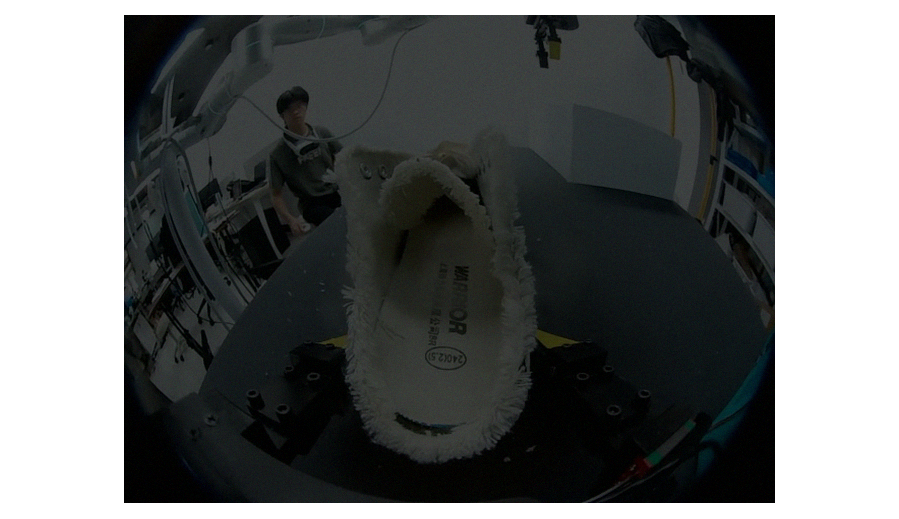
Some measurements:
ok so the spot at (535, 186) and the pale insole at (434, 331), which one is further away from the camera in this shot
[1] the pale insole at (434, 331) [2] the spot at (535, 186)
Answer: [2] the spot at (535, 186)
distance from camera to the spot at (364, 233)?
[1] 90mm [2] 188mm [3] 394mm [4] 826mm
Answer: [1] 90mm
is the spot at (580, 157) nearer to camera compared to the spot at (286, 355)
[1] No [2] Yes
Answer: [1] No
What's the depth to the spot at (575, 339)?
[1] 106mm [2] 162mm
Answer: [1] 106mm
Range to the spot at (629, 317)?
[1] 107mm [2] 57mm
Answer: [1] 107mm
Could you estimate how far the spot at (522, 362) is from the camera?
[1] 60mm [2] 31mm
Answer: [1] 60mm
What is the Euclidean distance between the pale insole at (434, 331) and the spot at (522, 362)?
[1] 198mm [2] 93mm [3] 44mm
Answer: [3] 44mm
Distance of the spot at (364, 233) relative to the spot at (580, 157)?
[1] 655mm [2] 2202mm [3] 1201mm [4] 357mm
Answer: [4] 357mm
